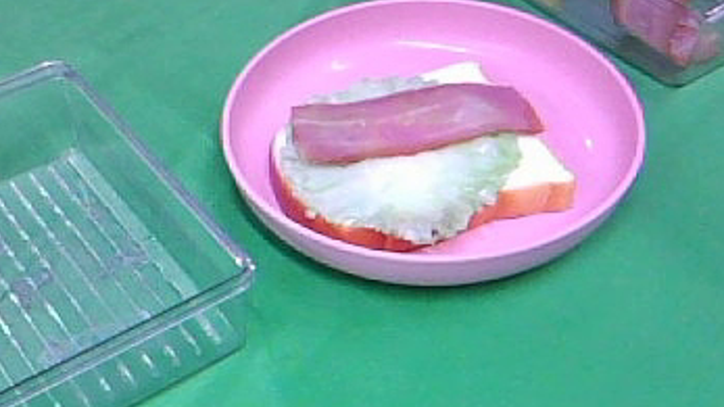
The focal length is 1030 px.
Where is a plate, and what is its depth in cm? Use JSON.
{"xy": [587, 107], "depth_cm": 54.5}
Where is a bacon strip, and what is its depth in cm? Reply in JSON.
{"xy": [430, 117], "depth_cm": 51.8}
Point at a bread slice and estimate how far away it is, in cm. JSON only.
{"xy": [541, 182], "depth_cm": 49.7}
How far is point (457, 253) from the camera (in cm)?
48.9
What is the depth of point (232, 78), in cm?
59.9
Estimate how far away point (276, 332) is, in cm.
47.2
